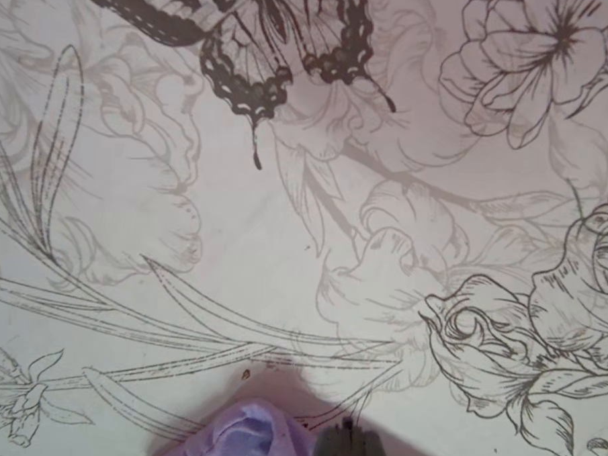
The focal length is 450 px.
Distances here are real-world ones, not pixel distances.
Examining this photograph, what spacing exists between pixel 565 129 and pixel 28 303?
0.183 metres

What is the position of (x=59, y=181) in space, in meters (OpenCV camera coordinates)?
(-0.075, -0.014, 0.150)

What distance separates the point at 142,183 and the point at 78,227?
0.025 m

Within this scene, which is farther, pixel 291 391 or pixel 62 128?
pixel 291 391

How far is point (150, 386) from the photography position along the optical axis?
16.8 centimetres

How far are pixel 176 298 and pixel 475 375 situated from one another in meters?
0.107

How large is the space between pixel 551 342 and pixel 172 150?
142 mm

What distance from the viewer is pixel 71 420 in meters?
0.174

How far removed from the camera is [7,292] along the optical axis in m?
0.162

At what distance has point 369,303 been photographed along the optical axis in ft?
0.509

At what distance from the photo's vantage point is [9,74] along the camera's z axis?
142 millimetres

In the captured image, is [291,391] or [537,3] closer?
[537,3]

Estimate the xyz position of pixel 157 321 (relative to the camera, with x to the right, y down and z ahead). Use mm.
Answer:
(-48, 29, 162)

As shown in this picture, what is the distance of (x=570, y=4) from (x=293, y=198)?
102 millimetres

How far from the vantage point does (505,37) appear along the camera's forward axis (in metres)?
0.129

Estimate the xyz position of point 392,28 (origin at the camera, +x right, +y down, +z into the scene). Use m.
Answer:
(0.027, -0.056, 0.131)

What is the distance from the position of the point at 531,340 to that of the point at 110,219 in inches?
5.80

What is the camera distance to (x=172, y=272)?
15.6 centimetres

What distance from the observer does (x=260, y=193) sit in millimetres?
147

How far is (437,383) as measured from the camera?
162 millimetres

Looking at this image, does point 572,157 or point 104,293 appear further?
point 104,293
